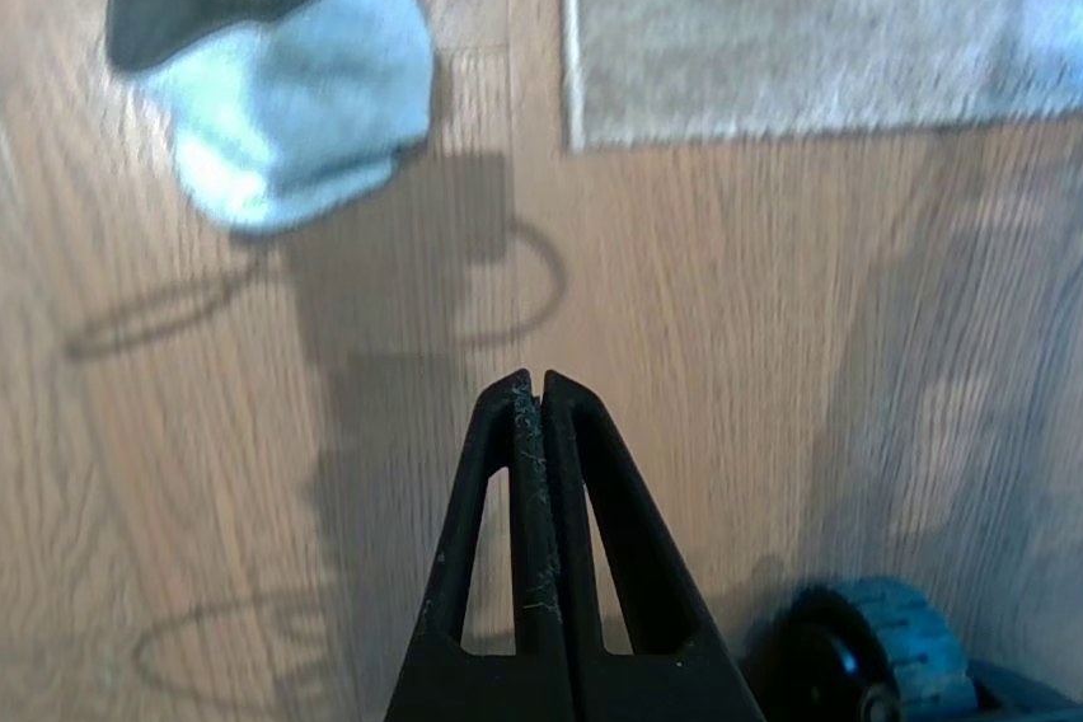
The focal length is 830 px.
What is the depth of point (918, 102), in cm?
45.9
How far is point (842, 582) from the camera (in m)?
0.569
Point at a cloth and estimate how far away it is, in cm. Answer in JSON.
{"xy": [286, 115], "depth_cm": 37.4}
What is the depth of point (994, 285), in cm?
53.3
